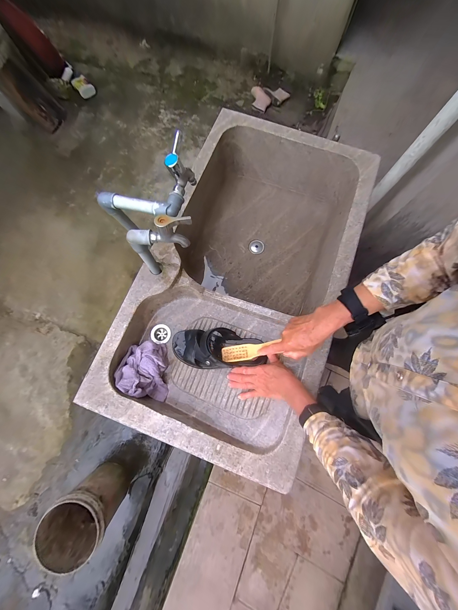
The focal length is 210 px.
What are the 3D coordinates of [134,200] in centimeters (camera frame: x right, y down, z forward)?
(-18.7, -20.6, 40.9)

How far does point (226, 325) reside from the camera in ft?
1.996

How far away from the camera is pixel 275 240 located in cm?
83.2

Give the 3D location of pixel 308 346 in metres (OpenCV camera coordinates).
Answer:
(0.163, 0.084, 0.421)

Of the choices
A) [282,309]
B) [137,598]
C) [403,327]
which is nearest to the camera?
[403,327]

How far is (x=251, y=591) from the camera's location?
3.327ft

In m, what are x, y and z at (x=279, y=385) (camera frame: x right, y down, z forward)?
(0.119, 0.188, 0.481)

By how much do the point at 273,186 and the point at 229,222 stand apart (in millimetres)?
254

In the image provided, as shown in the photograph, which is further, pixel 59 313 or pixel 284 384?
pixel 59 313

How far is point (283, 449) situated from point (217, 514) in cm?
100.3

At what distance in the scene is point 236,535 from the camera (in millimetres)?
1091

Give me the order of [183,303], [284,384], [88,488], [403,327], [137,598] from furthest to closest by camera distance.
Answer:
[137,598] > [88,488] > [183,303] > [284,384] > [403,327]

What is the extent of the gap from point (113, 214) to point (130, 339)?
1.068 feet

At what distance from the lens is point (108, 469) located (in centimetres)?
132.3

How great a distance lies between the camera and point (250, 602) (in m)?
1.004

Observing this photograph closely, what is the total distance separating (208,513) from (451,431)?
1.361 metres

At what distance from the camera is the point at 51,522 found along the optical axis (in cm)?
118.8

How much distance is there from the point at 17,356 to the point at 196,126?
2587mm

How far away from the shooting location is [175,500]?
4.662 ft

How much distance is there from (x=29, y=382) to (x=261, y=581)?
1910mm

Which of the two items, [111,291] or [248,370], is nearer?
[248,370]

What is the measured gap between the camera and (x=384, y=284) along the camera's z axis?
1.143 feet

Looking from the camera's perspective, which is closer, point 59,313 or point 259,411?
point 259,411
